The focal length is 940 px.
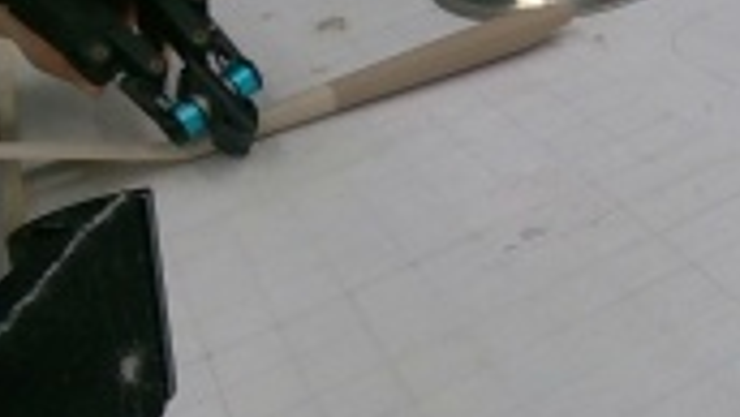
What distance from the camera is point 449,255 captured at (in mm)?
311

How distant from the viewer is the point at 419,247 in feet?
1.044

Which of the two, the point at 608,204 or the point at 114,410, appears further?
the point at 608,204

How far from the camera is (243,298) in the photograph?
31.9 centimetres

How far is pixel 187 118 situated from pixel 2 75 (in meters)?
0.238

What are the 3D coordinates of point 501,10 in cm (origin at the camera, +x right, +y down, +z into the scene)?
(6.6, -9.8, 46.0)

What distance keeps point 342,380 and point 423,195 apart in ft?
0.312

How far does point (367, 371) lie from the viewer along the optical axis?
10.73 inches

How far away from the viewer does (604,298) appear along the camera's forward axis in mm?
272

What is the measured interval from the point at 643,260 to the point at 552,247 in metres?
0.030

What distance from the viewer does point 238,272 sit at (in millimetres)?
332

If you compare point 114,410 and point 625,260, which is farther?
point 625,260

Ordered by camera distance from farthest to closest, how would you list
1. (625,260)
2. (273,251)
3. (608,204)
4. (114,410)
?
(273,251), (608,204), (625,260), (114,410)

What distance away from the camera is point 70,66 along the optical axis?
0.408m

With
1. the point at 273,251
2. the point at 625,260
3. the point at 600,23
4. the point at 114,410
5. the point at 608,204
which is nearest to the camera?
the point at 114,410

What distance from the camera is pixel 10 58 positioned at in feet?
1.919

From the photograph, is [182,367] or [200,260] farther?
[200,260]

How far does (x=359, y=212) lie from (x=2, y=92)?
0.945 ft

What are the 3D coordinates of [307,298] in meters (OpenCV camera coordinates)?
(-0.019, 0.029, 0.309)

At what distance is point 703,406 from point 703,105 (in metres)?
0.156

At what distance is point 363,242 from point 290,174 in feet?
0.219

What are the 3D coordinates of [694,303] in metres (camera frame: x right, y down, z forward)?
(0.093, 0.027, 0.261)

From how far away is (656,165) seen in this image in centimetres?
32.3
